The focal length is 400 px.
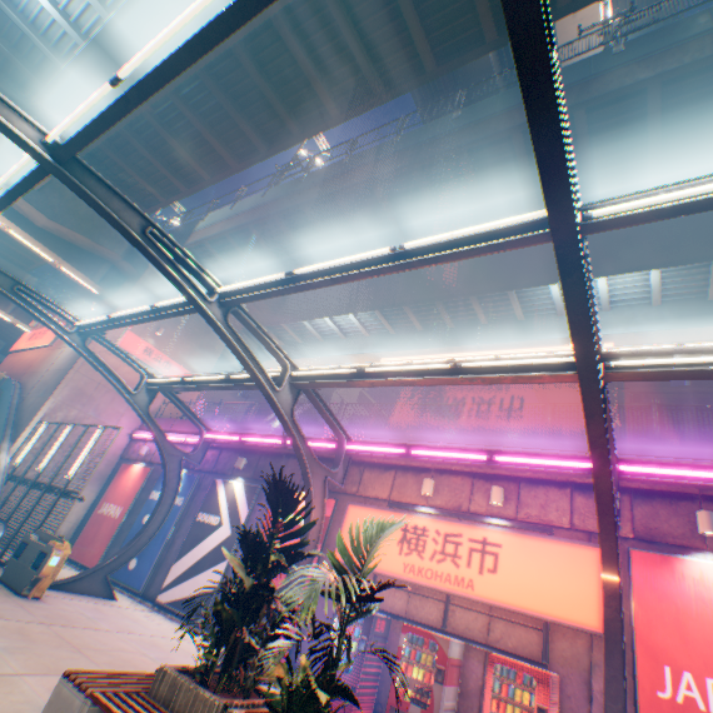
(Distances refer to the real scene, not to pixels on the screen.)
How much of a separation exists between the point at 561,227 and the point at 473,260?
10861mm

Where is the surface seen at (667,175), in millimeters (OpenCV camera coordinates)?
(9555, -5551, 11892)

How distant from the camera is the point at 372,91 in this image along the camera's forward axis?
42.3 feet

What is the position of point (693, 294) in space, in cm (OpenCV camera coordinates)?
(1321, -243, 1514)

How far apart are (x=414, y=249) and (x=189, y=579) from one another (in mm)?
13618

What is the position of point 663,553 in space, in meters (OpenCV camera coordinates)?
(6.17, 3.95, 7.81)

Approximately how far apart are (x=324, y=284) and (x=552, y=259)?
10.2 metres

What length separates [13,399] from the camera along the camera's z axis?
65.4 ft

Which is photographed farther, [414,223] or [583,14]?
[583,14]

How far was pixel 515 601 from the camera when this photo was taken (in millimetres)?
8545

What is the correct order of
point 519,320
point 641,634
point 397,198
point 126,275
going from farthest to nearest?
1. point 126,275
2. point 519,320
3. point 397,198
4. point 641,634

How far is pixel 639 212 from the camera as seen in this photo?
449 cm

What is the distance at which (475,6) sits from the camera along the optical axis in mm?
9965

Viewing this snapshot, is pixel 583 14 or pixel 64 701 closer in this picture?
pixel 64 701

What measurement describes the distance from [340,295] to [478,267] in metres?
6.80

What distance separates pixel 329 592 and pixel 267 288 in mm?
5674

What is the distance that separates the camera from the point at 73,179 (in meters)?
6.80

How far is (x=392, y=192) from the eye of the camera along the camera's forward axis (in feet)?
51.2

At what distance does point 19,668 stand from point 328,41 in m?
15.8

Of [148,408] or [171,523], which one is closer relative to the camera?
[148,408]

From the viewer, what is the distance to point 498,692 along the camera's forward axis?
7.40 m

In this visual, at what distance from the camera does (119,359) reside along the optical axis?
21.3m

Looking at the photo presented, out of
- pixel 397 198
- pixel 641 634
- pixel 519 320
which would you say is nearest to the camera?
pixel 641 634
